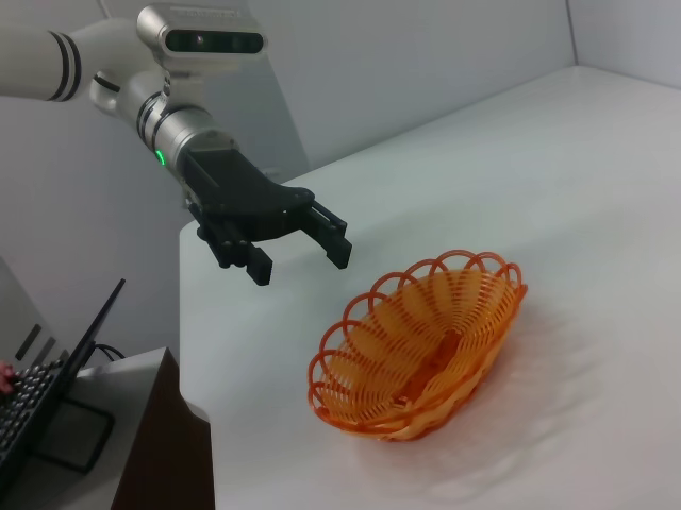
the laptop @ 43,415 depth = 924 millimetres
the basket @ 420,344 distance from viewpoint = 484 millimetres
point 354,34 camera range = 838 millimetres
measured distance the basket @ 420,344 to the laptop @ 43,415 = 675 millimetres
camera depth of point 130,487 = 869 millimetres
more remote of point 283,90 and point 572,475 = Point 283,90
